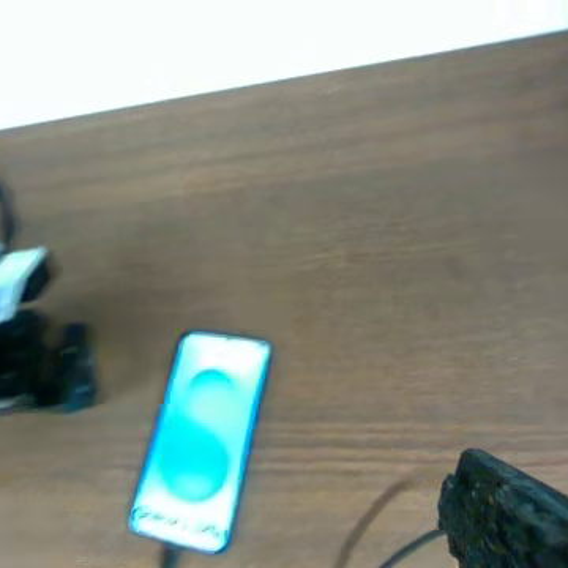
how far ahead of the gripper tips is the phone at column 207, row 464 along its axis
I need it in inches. 8.6 inches.
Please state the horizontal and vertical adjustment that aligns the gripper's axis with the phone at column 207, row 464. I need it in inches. Left by 0.1 inches; down by 8.3 inches.
